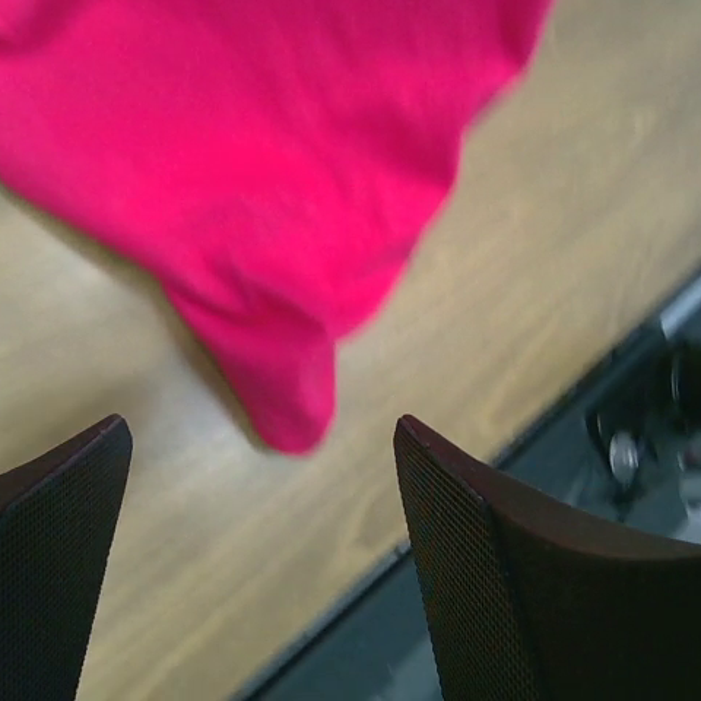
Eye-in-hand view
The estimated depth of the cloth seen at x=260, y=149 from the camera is 254 mm.
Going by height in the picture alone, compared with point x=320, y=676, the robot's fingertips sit higher.
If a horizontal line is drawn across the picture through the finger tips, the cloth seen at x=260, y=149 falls above it.
